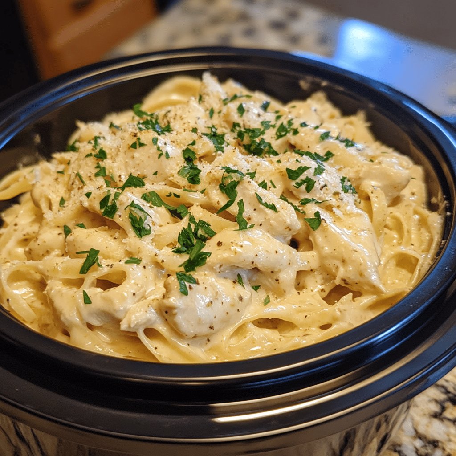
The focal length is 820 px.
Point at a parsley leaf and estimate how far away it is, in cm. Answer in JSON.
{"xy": [160, 203], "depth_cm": 42.2}
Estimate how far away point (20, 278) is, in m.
0.429
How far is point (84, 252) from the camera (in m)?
0.403
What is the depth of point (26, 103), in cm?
48.8
